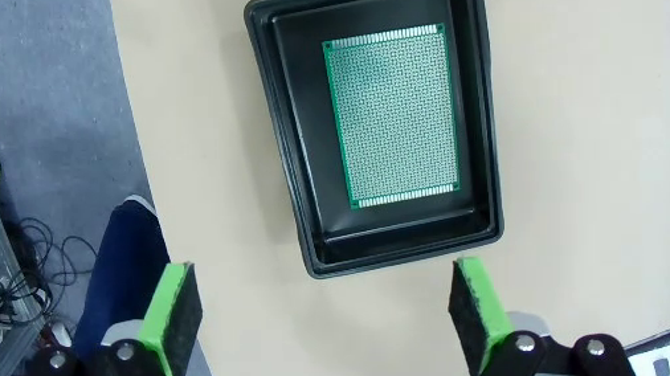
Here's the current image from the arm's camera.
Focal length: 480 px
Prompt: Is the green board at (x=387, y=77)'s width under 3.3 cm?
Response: no

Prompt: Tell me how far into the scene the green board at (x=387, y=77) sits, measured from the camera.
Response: Around 30.4 cm.

